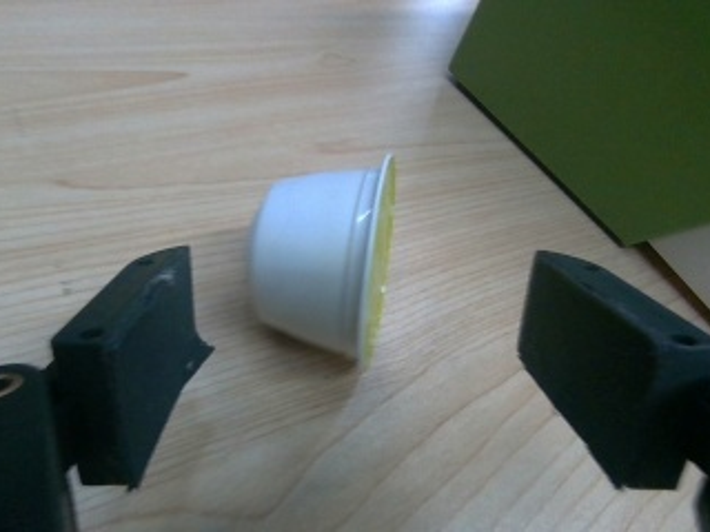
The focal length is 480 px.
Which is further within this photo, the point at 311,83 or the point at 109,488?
the point at 311,83

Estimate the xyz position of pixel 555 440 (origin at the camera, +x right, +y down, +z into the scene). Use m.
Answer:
(0.054, 0.048, 0.136)

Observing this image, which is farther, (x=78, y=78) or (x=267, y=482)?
(x=78, y=78)

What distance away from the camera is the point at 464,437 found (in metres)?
0.128

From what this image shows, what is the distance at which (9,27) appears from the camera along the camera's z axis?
0.175 m

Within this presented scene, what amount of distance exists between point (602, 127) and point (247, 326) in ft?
0.512

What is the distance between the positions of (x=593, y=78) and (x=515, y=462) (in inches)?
5.74

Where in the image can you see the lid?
(382, 262)

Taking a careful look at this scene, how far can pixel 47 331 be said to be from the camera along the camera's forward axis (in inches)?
4.39

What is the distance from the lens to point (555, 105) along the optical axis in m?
0.205

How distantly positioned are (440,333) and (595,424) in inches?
2.71

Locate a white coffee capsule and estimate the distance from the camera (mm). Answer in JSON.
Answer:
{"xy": [322, 267], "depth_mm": 104}

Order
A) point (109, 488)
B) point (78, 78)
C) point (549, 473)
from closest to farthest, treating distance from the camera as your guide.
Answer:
point (109, 488) < point (549, 473) < point (78, 78)

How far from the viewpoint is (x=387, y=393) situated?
0.423 feet

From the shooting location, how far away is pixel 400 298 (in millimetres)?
150

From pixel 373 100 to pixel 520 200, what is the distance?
7.5 centimetres

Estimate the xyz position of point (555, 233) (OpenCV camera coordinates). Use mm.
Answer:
(77, -12, 192)

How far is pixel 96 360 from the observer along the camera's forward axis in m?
0.060

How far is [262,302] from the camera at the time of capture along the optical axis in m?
0.113
